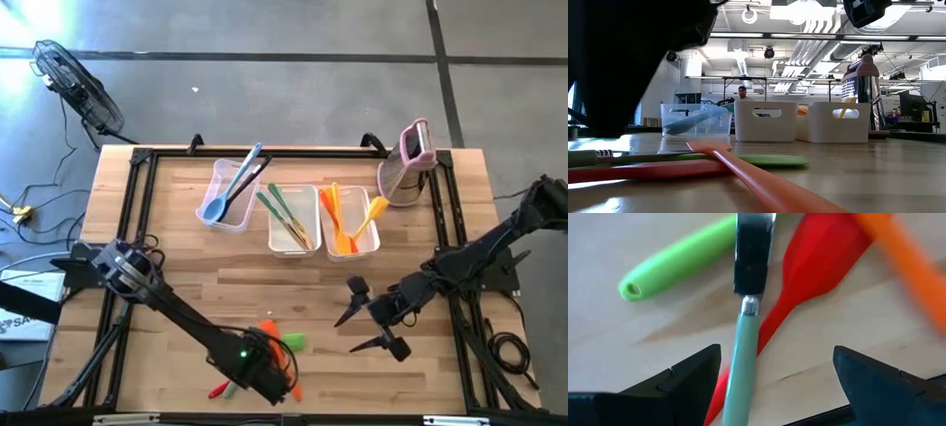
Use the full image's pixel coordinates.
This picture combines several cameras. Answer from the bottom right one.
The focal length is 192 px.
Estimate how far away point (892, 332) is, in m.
0.133
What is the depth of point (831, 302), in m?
0.122
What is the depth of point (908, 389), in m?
0.059
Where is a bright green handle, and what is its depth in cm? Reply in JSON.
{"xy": [677, 269], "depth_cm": 10.5}
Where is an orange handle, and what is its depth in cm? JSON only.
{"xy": [904, 257], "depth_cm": 10.4}
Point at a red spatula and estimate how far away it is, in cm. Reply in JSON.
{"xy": [816, 266], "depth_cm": 10.8}
